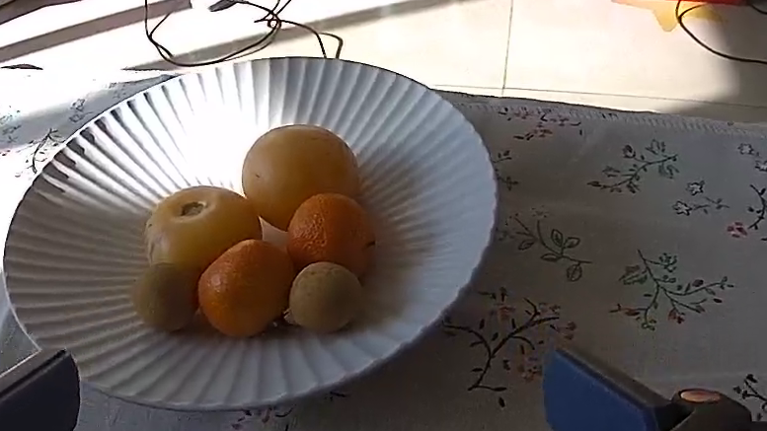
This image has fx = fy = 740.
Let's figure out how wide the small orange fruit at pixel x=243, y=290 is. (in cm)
3.7 centimeters
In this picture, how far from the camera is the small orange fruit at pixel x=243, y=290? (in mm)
259 millimeters
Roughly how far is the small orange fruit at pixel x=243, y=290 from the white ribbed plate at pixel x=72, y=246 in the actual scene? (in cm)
9.5 centimeters
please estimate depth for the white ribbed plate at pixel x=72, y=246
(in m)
0.310 meters
